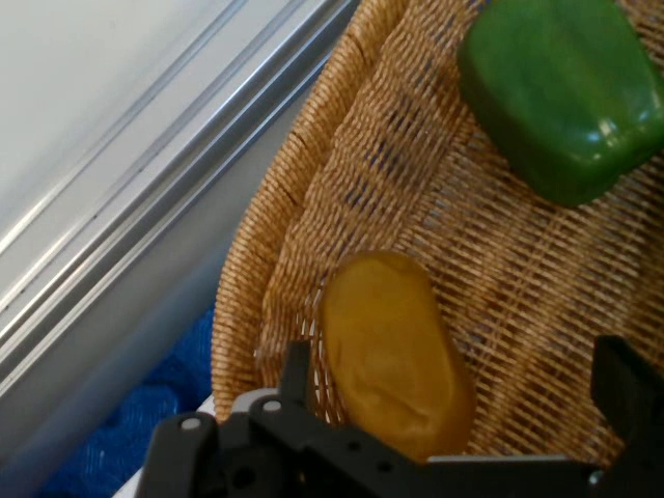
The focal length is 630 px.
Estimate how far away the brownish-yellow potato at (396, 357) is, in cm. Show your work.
Actual span ≈ 4.8 cm
Edges: (332, 382), (450, 337)
Apparent span = sqrt((450 - 332)^2 + (382 - 337)^2) = 126 px
Depth = focal length * actual span / apparent span = 630 * 4.8 / 126 = 24.0 cm
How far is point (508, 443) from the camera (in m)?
0.268
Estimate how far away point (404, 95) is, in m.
0.293
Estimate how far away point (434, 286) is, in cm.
29.4
